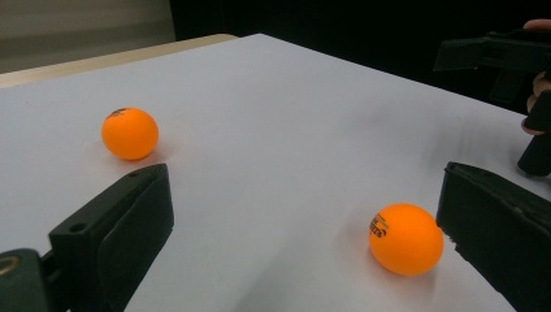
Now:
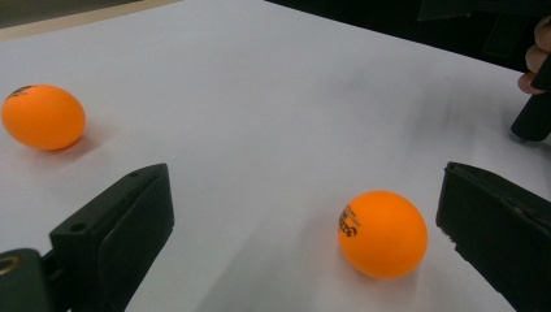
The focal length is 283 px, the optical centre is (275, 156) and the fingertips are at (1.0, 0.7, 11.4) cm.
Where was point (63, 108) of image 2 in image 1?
[144, 127]
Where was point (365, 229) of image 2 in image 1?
[393, 231]
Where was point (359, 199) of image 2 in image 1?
[387, 208]
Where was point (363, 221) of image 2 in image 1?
[391, 224]
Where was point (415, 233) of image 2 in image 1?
[433, 236]
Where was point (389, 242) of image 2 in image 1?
[412, 241]
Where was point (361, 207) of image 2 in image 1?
[390, 214]
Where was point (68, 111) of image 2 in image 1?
[147, 129]
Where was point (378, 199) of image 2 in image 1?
[403, 208]
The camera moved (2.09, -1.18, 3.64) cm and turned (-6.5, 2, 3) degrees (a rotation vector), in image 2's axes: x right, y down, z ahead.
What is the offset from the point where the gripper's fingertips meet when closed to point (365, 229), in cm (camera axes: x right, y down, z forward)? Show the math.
Match in image 1: (393, 231)
Lens distortion: small
Corrected for the turn = (393, 231) rotated by (6.5, -2, -3) degrees = (382, 191)
Parallax in y = 191 - 229 = -38 px
Pixels from centre = 191 - 156 = 35 px
Depth = (focal length * move down - pixels from centre * move ahead) / parallax = (283 * (-1.18) - 35 * 3.64) / (-38) = (-333.94 - 127.4) / (-38) = -461.34 / (-38) = 12.1 cm
Right of the camera = (x - centre x) * depth / focal length = (365 - 275) * 12.1 / 283 = 3.8 cm
Down from the camera = (y - centre y) * depth / focal length = (229 - 156) * 12.1 / 283 = 3.1 cm
Offset = (right, down, depth) - fingertips = (3.8, 3.1, 12.1) - (1.0, 0.7, 11.4) = (2.8, 2.4, 0.7) cm
If I closed now, would that point be between the fingertips? no
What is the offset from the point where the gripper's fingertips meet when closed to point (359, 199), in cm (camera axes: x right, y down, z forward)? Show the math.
Match in image 1: (387, 208)
Lens distortion: small
Corrected for the turn = (387, 208) rotated by (6.5, -2, -3) degrees = (376, 169)
Parallax in y = 169 - 199 = -30 px
Pixels from centre = 169 - 156 = 13 px
Depth = (focal length * move down - pixels from centre * move ahead) / parallax = (283 * (-1.18) - 13 * 3.64) / (-30) = (-333.94 - 47.32) / (-30) = -381.26 / (-30) = 12.7 cm
Right of the camera = (x - centre x) * depth / focal length = (359 - 275) * 12.7 / 283 = 3.8 cm
Down from the camera = (y - centre y) * depth / focal length = (199 - 156) * 12.7 / 283 = 1.9 cm
Offset = (right, down, depth) - fingertips = (3.8, 1.9, 12.7) - (1.0, 0.7, 11.4) = (2.8, 1.2, 1.3) cm
If I closed now, would that point be between the fingertips? maybe
